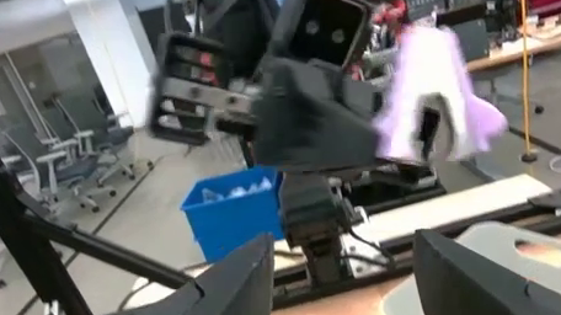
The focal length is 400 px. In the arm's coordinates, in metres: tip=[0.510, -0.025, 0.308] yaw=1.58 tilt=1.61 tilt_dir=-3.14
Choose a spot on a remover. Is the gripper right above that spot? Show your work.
Remover: at (432, 110)
Going straight down, the gripper lands: below the picture
Offset right in the picture ≈ 0.044 m
Offset up in the picture ≈ 0.052 m
Picture right, in the arm's axes = (cos(yaw), sin(yaw)) = (cos(1.58), sin(1.58)) = (-0.009, 1.000)
Picture up, in the arm's axes = (-sin(yaw), cos(yaw)) = (-1.000, -0.009)
Move = offset right · picture right + offset up · picture up = 0.044 · (-0.009, 1.000) + 0.052 · (-1.000, -0.009) = (-0.052, 0.044) m
Goal = tip + move = (0.510, -0.025) + (-0.052, 0.044) = (0.458, 0.019) m
Distance to move = √((-0.052)² + 0.044²) = 0.068 m
Lined up (within 0.02 m)? 0.068 ≥ 0.02, so no
